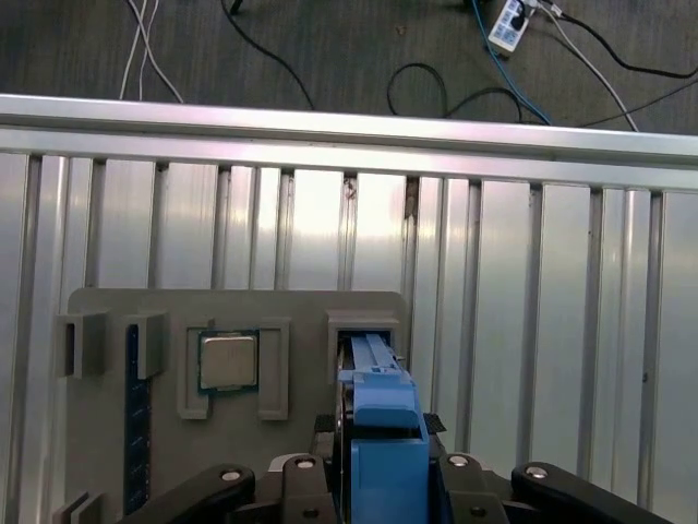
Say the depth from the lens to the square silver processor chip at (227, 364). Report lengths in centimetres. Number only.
25.3
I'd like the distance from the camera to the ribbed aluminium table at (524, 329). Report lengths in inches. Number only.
10.9
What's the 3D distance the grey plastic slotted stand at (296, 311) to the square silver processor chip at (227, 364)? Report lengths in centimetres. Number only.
5.0
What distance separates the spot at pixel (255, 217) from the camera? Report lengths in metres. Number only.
0.276
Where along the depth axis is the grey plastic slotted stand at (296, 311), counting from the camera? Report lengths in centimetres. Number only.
26.3
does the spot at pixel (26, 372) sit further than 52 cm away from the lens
No
